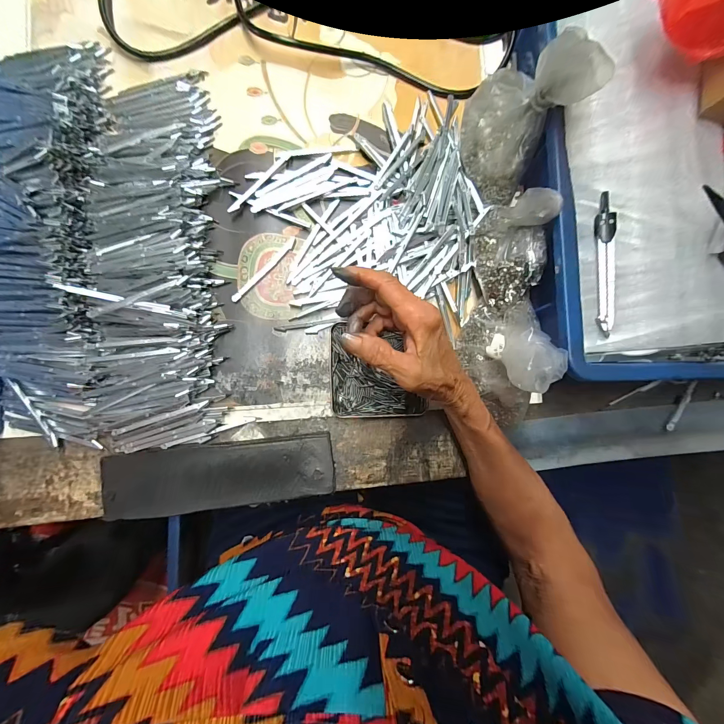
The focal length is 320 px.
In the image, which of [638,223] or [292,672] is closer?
[292,672]

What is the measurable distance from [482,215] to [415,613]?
0.358 metres

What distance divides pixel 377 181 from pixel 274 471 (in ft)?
1.024

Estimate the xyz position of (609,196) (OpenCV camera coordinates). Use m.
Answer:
(0.204, -0.136, 0.263)

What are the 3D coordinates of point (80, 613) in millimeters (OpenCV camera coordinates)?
(-296, 264, 336)

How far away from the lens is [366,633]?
215 mm

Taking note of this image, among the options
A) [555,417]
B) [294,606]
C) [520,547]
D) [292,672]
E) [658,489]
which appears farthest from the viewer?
[658,489]

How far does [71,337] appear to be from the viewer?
29.0 centimetres

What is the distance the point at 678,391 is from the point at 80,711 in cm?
52.4

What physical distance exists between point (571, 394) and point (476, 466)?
136 mm

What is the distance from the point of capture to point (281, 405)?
0.321m

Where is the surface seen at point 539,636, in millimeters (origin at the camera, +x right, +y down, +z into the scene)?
(119, 184, 214)

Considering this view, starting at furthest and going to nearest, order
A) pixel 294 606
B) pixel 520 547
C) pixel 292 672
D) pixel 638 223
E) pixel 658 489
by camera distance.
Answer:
pixel 658 489
pixel 520 547
pixel 638 223
pixel 294 606
pixel 292 672

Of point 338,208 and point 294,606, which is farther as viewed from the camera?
point 338,208

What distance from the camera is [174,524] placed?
1.307 ft

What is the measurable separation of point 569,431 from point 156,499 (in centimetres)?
41.3

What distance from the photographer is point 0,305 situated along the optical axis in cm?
28.8

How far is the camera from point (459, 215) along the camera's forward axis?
32.5cm

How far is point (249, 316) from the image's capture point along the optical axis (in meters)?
0.329

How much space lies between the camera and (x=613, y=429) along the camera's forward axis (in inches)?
13.08

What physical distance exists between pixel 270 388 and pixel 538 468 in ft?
0.929

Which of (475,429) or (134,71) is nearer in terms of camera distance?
(475,429)

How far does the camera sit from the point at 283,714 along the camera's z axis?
6.28 inches
